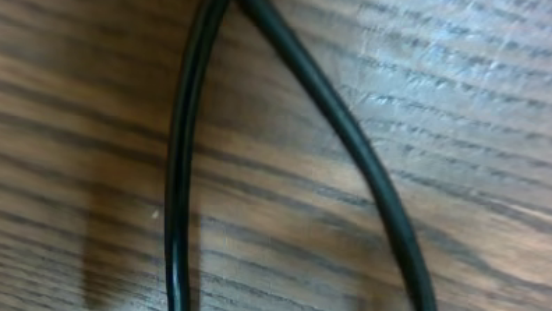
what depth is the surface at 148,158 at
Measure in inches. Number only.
3.7
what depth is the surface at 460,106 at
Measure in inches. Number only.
3.6
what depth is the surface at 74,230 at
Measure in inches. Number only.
3.8
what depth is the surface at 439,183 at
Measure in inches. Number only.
3.8
